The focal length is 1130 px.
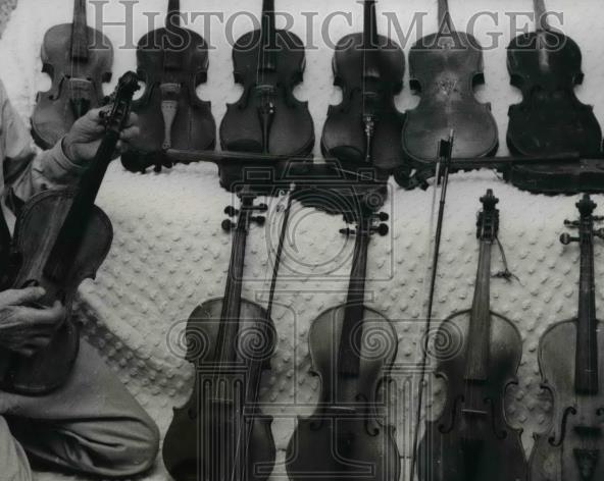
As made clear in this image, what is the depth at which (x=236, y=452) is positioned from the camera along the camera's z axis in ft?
10.1

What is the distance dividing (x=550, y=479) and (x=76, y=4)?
6.11 feet

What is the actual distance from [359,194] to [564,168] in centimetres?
58

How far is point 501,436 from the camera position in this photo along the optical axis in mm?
3030

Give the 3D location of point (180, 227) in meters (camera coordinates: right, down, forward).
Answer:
(-0.34, -0.04, 3.15)

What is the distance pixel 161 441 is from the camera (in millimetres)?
3142

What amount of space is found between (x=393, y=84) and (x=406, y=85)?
0.04m

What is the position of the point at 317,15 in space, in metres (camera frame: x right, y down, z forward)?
(0.05, -0.64, 3.21)

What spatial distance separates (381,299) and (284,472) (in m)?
0.55

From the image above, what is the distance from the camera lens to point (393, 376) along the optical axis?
10.2 feet

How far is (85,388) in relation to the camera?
3149mm

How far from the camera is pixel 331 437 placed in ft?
10.1

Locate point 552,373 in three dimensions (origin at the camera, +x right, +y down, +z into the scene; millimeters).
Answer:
(679, 361, 3051)

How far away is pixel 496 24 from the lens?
126 inches

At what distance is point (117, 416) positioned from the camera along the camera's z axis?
315cm

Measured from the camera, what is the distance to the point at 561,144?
3.14 m

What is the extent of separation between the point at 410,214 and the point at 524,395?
0.59 m

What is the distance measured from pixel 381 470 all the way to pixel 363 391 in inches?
8.6
